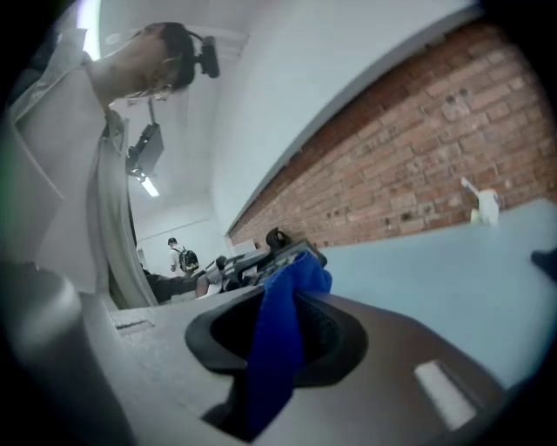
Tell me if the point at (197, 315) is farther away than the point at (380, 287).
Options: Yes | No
No
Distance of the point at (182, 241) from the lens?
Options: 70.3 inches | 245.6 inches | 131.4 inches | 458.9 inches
131.4 inches
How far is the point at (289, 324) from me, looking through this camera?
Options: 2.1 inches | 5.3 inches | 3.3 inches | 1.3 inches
3.3 inches
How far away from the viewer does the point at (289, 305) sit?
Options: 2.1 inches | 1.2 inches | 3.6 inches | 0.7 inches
3.6 inches
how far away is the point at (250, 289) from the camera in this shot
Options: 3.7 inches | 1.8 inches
3.7 inches
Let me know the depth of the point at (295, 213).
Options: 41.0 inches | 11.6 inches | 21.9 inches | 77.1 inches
41.0 inches
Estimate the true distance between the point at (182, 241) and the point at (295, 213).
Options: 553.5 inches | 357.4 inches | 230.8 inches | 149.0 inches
149.0 inches
